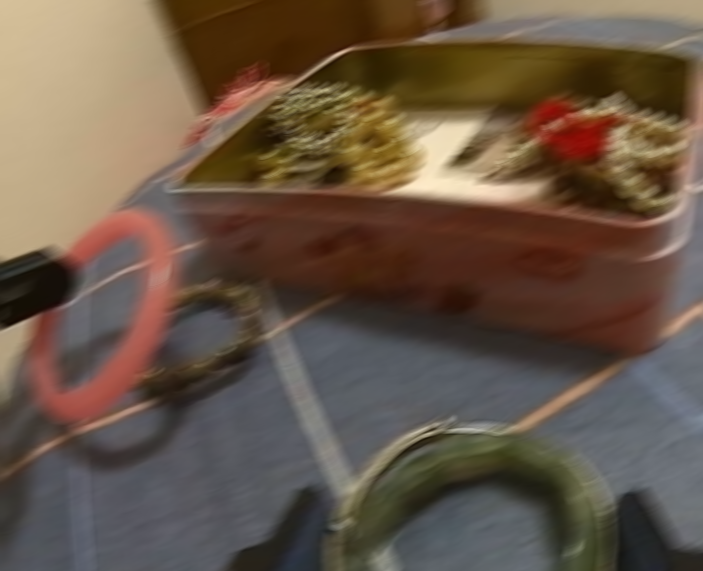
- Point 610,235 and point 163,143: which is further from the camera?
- point 163,143
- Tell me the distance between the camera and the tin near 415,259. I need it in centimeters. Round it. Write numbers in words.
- seventeen centimetres
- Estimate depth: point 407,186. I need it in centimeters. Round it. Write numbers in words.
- twenty-five centimetres
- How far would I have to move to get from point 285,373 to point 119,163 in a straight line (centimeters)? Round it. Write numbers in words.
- one hundred nineteen centimetres
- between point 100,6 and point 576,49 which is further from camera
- point 100,6
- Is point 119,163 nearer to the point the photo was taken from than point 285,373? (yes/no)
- no
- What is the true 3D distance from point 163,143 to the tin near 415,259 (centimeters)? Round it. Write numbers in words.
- one hundred thirty-two centimetres
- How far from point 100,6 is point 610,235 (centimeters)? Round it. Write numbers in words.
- one hundred thirty-four centimetres
